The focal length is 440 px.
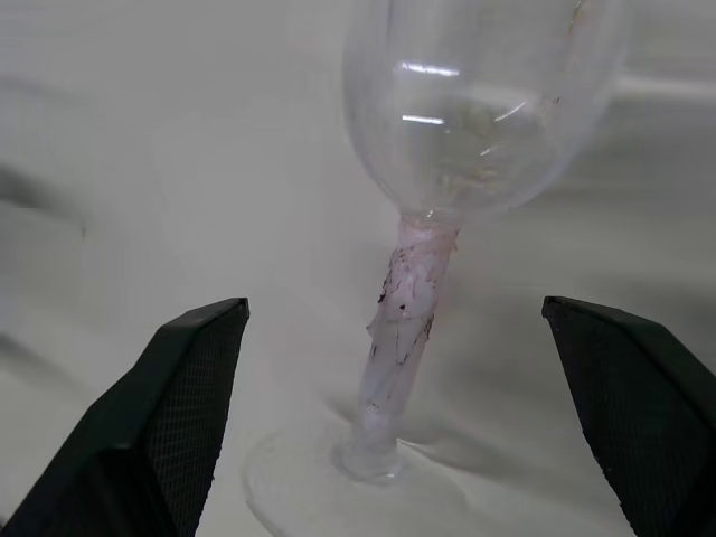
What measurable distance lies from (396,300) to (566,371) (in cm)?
4.2

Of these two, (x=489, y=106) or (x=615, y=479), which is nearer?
(x=615, y=479)

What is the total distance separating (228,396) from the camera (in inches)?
3.50

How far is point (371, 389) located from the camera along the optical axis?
0.416 feet

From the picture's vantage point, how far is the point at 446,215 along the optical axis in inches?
4.47

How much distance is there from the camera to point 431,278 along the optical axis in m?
0.11

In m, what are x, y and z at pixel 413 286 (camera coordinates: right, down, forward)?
(0.016, 0.005, 0.111)

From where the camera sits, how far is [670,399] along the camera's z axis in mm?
64

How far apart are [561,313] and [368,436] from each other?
2.94 inches

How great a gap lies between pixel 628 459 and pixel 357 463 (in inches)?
3.97

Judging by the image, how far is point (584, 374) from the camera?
86mm

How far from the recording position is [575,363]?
0.294ft

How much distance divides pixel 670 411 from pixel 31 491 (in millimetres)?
88

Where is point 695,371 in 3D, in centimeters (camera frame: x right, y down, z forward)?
(5.2, 1.6, 6.5)

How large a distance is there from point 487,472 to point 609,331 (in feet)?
0.31

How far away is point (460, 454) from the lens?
0.15 metres

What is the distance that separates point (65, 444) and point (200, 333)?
0.02m

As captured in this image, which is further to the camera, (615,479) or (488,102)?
(488,102)

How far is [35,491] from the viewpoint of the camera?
2.15 inches

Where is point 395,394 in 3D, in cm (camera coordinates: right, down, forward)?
(1.3, 3.6, 12.5)
